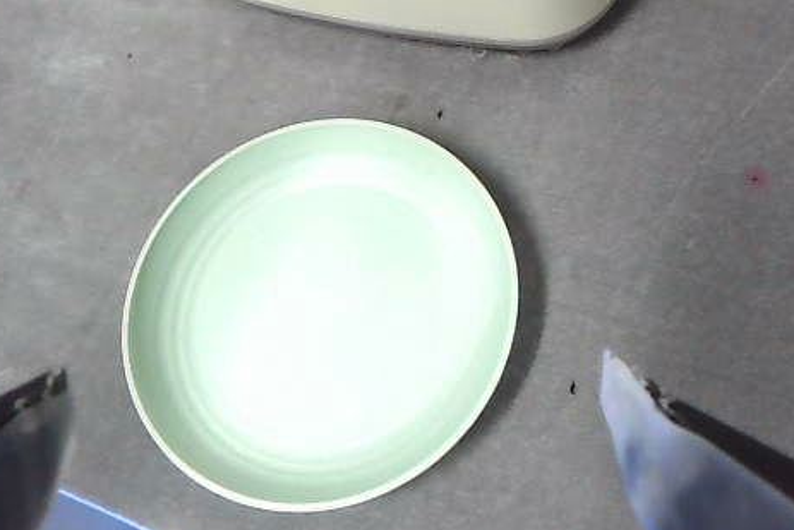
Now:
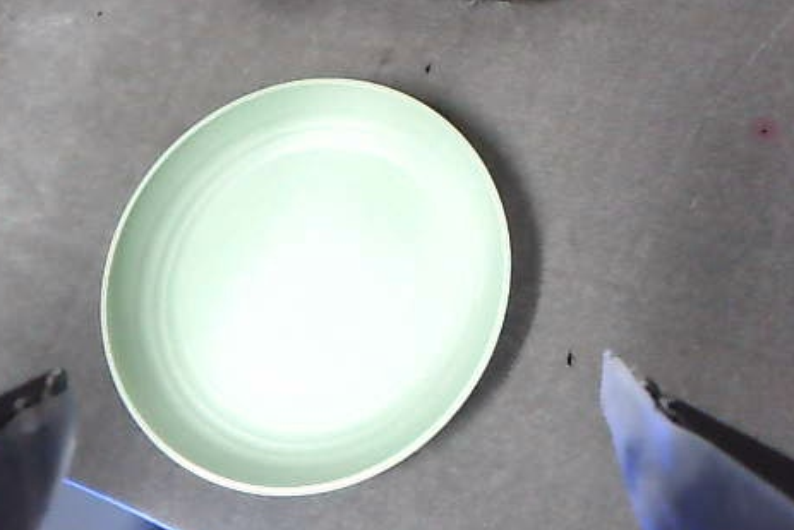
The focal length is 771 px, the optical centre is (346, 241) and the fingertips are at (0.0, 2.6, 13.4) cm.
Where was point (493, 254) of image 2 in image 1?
[500, 284]
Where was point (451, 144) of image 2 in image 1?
[462, 182]
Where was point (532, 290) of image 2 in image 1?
[537, 322]
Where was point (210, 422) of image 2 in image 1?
[223, 442]
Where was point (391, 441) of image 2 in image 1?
[399, 462]
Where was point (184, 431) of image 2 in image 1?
[198, 448]
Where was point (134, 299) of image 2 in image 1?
[154, 323]
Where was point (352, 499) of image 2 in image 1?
[360, 520]
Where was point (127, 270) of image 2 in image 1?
[148, 295]
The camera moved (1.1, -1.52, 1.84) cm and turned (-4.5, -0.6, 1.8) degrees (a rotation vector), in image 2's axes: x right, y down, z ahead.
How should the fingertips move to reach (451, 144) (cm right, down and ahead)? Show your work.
Same point in image 1: (462, 182)
Lens distortion: small
Without the rotation = (462, 182) rotated by (4.5, 0.6, -1.8) degrees = (469, 117)
Disparity in y = 117 - 144 = -27 px
Pixels from centre = 117 - 241 = -124 px
Depth = (focal length · move down - pixels from centre · move ahead) / disparity = (771 · (-1.52) - (-124) · 1.84) / (-27) = (-1171.92 - (-228.16)) / (-27) = -943.76 / (-27) = 35.0 cm
Right of the camera = (x - centre x) · depth / focal length = (451 - 346) · 35.0 / 771 = 4.8 cm
Down from the camera = (y - centre y) · depth / focal length = (144 - 241) · 35.0 / 771 = -4.4 cm
Offset = (right, down, depth) - fingertips = (4.8, -4.4, 35.0) - (0.0, 2.6, 13.4) = (4.8, -7.0, 21.6) cm
Would closing now pinch that exact spot? no
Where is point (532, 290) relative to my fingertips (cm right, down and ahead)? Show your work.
Same point in image 1: (537, 322)
Lens distortion: small
Without the rotation = (537, 322) rotated by (4.5, 0.6, -1.8) degrees = (546, 255)
Disparity in y = 255 - 290 = -35 px
Pixels from centre = 255 - 241 = 14 px
Depth = (focal length · move down - pixels from centre · move ahead) / disparity = (771 · (-1.52) - 14 · 1.84) / (-35) = (-1171.92 - 25.76) / (-35) = -1197.68 / (-35) = 34.2 cm
Right of the camera = (x - centre x) · depth / focal length = (532 - 346) · 34.2 / 771 = 8.3 cm
Down from the camera = (y - centre y) · depth / focal length = (290 - 241) · 34.2 / 771 = 2.2 cm
Offset = (right, down, depth) - fingertips = (8.3, 2.2, 34.2) - (0.0, 2.6, 13.4) = (8.3, -0.4, 20.8) cm
Would closing now pinch that exact spot? no
